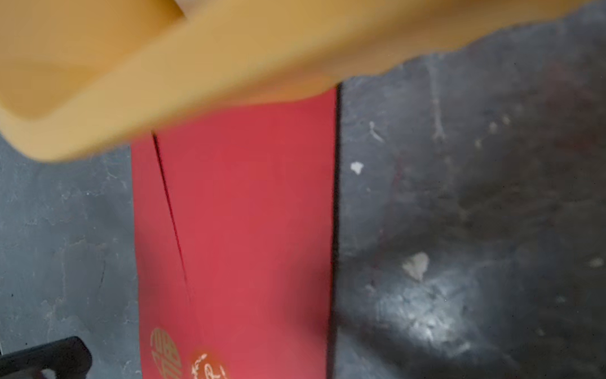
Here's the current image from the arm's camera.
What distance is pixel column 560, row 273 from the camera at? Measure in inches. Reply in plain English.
Maybe 2.8 inches.

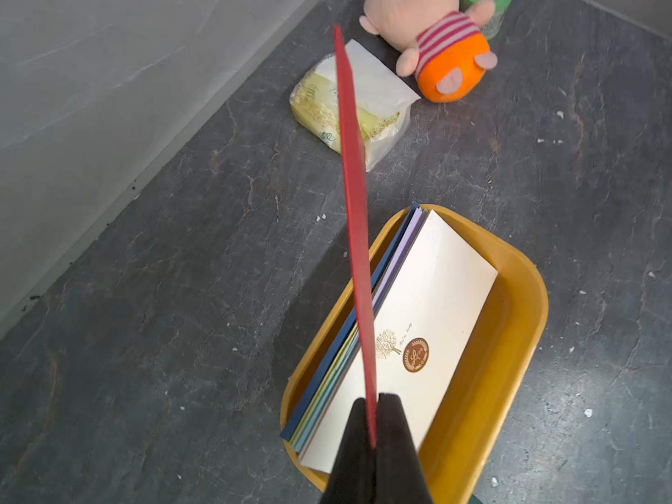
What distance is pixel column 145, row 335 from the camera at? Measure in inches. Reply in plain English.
Maybe 14.8 inches.

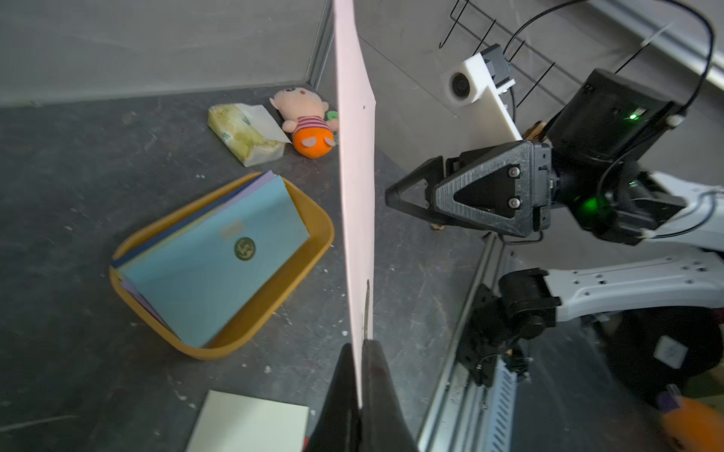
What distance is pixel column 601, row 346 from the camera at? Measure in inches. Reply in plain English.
Maybe 24.6 inches.

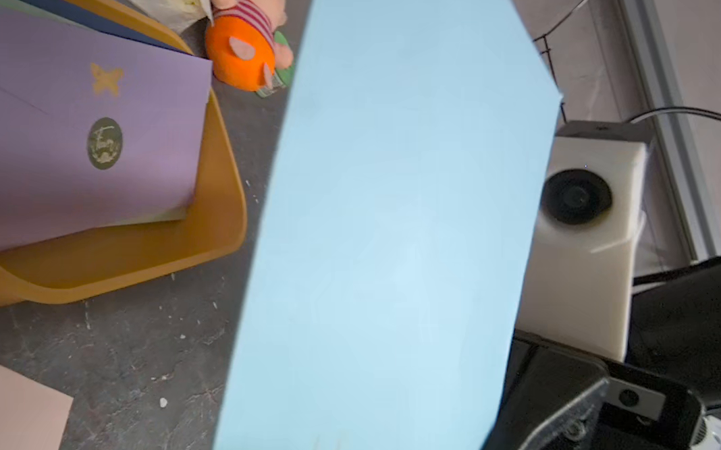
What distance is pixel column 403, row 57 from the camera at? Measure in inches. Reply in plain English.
Maybe 3.2 inches.

